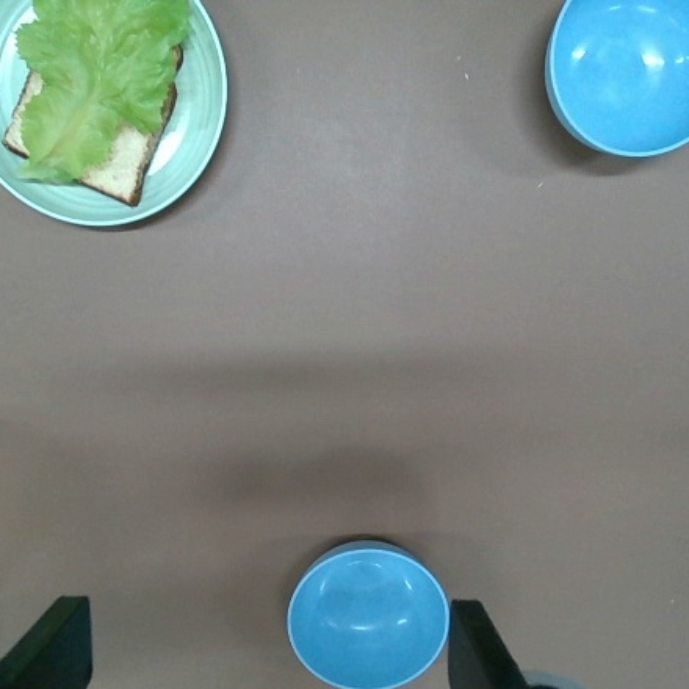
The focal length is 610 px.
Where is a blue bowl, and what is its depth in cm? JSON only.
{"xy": [367, 619], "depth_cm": 54.8}
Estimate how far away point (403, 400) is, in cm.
51.6
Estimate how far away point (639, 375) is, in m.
0.510
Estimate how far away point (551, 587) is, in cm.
55.6
